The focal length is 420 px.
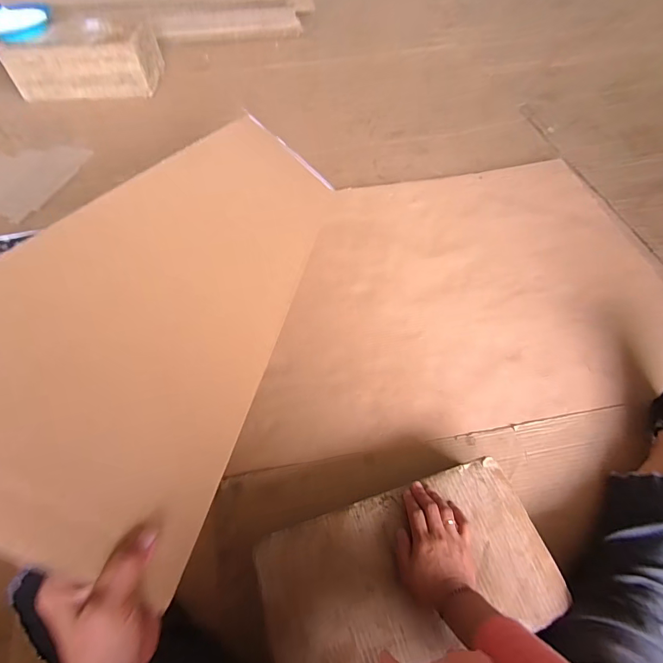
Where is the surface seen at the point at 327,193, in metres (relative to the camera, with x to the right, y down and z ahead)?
(-0.010, -0.325, 1.032)

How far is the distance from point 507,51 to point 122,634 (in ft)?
6.139

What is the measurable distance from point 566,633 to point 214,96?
155.4cm

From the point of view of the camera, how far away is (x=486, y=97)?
136.6 cm

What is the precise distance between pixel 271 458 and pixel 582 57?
159.6cm

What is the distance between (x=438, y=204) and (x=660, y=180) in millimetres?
606

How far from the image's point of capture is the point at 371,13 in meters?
1.698

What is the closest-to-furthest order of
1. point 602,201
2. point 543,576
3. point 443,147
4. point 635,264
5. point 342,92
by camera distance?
point 543,576
point 635,264
point 602,201
point 443,147
point 342,92

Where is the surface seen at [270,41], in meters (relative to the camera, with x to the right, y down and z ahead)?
(-0.217, -1.023, 1.582)

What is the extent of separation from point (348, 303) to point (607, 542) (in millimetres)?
587

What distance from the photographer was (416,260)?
0.936 metres

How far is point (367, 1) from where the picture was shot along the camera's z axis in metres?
1.758

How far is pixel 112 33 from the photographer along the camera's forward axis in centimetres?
128.7

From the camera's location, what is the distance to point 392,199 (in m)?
1.067

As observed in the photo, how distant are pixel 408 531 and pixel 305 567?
0.462 feet

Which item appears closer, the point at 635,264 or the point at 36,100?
the point at 635,264

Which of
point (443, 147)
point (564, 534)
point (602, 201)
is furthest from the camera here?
point (443, 147)

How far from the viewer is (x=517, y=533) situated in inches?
21.43

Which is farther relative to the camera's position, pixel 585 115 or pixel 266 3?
pixel 266 3

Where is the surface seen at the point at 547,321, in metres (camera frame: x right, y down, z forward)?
(0.450, -0.018, 0.867)

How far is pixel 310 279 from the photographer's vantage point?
0.897 meters

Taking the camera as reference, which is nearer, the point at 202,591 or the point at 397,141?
the point at 202,591

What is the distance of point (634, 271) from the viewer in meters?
0.916
